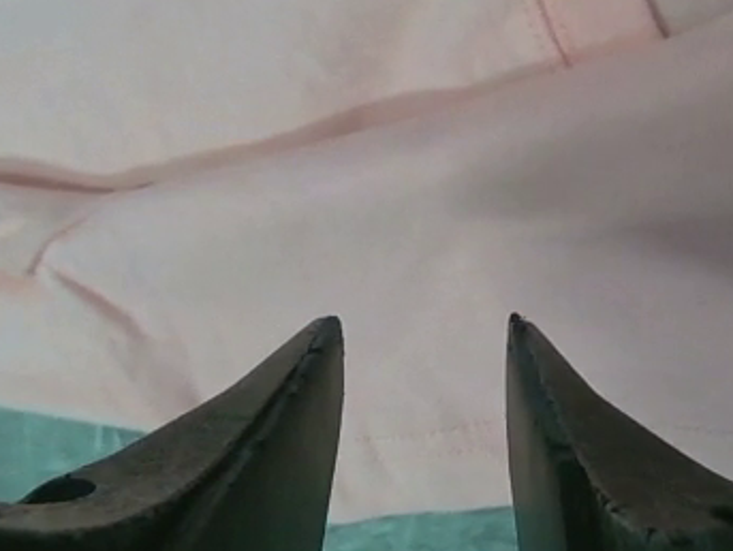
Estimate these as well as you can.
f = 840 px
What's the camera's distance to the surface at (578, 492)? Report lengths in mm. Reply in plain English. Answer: Relative to the camera, the surface at (578, 492) sits at a depth of 76 millimeters.
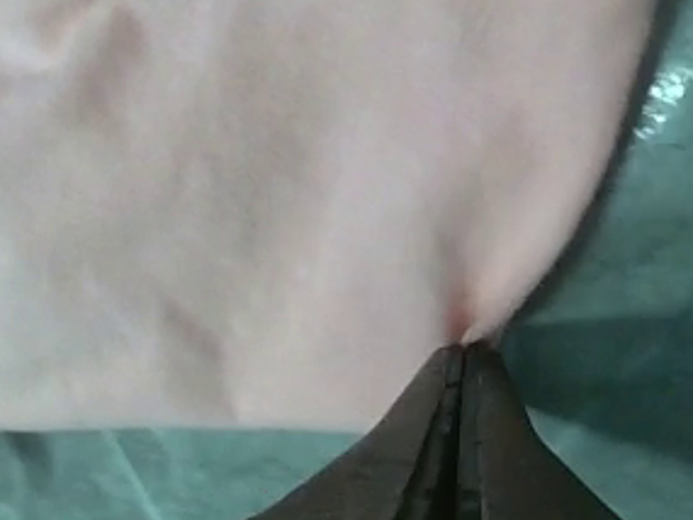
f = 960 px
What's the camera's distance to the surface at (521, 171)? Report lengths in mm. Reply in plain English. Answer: Relative to the camera, the surface at (521, 171) sits at a depth of 127 millimeters.
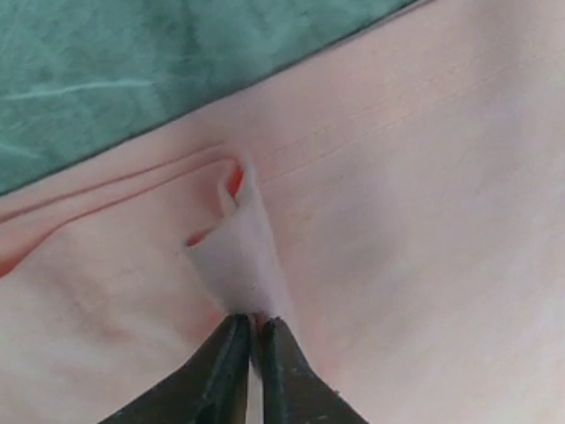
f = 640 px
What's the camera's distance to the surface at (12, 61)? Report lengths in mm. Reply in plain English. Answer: Relative to the camera, the surface at (12, 61) sits at a depth of 136 millimeters.
